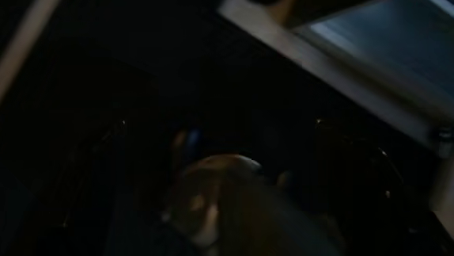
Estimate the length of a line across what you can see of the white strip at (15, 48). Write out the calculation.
Physical size ≈ 3.5 cm
Edge pixels: (8, 44), (27, 55)
Size in the image = sqrt((27 - 8)^2 + (55 - 44)^2) = 22 px
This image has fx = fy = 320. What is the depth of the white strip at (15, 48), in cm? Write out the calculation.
Depth = focal length * physical size / size in the image = 320 * 3.5 / 22 = 50.9 cm
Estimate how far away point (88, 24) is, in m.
0.556
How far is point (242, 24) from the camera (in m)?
0.608
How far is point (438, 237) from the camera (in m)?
0.065
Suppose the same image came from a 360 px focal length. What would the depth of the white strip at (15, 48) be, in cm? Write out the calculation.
Depth = focal length * physical size / size in the image = 360 * 3.5 / 22 = 57.3 cm
